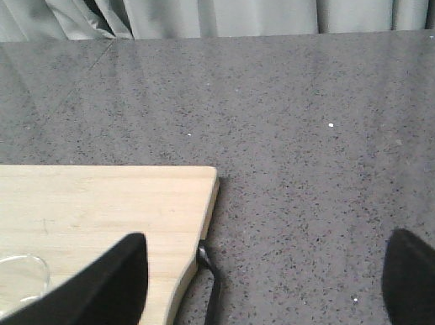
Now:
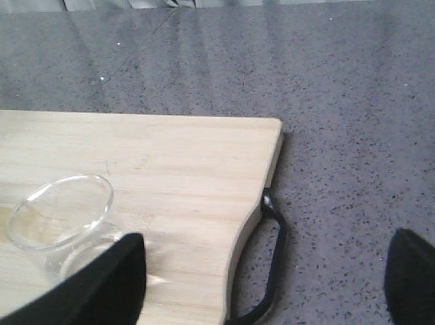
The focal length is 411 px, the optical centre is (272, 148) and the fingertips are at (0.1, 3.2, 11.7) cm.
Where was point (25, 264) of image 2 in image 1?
out of view
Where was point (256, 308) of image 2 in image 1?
out of view
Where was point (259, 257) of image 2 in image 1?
[195, 309]
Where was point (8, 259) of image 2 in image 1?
out of view
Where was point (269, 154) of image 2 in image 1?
[204, 204]
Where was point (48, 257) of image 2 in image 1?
out of view
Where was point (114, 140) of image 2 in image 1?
[51, 196]
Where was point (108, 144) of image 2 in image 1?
[46, 201]
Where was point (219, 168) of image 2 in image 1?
[156, 222]
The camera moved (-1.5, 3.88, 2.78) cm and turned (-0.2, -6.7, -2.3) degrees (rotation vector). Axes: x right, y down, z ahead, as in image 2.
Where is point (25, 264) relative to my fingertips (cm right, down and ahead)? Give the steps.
Same point in image 1: out of view, so can't triangulate
Depth ≈ 25.2 cm
Right of the camera ≈ -14.9 cm
Down from the camera ≈ 7.1 cm
From the fingertips = (right, down, depth) − fingertips = (-14.9, 7.1, 25.2) − (0.1, 3.2, 11.7) = (-15.0, 3.9, 13.5) cm
Is that point where the fingertips would close? no
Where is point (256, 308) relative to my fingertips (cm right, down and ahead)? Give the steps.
Same point in image 1: out of view, so can't triangulate
Depth ≈ 21.7 cm
Right of the camera = (x − centre x) × depth / focal length = (256 − 272) × 21.7 / 411 = -0.8 cm
Down from the camera = (y − centre y) × depth / focal length = (308 − 148) × 21.7 / 411 = 8.4 cm
From the fingertips = (right, down, depth) − fingertips = (-0.8, 8.4, 21.7) − (0.1, 3.2, 11.7) = (-0.9, 5.2, 10.0) cm
Is that point where the fingertips would close? no
